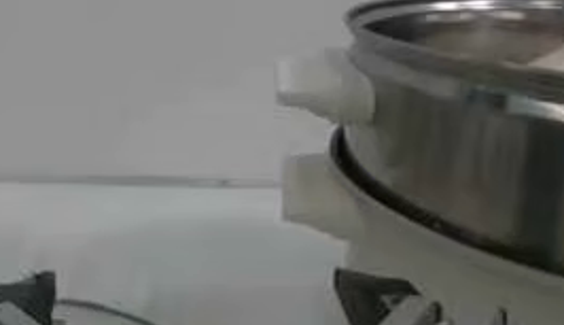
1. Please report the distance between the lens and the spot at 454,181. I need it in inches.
roughly 11.4 in
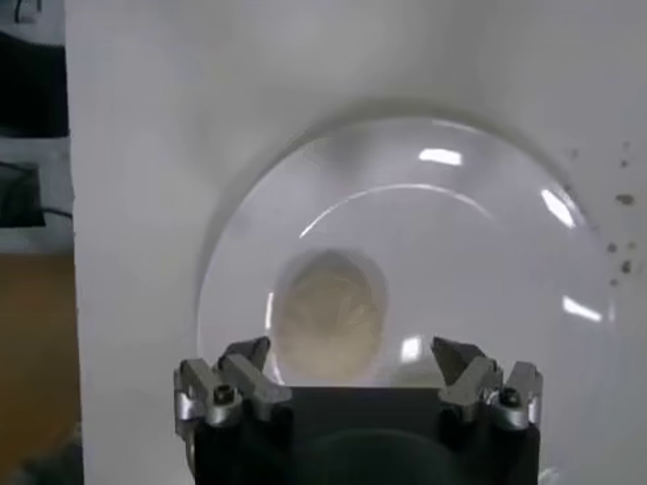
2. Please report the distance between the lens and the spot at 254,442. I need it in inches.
roughly 5.4 in
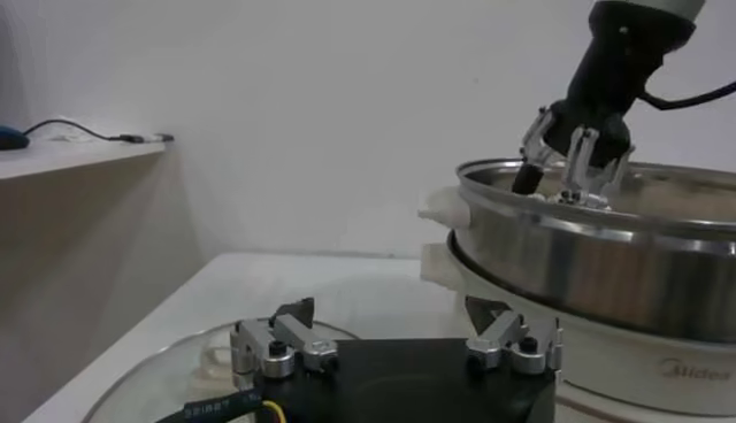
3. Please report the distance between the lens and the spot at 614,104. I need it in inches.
roughly 11.6 in
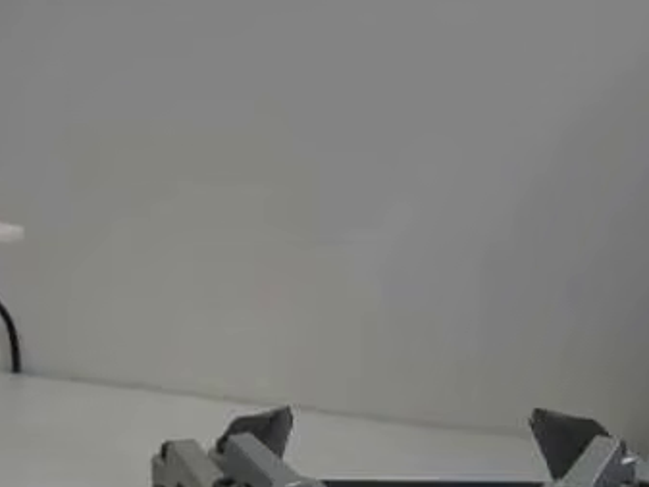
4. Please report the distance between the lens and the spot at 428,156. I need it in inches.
roughly 23.7 in
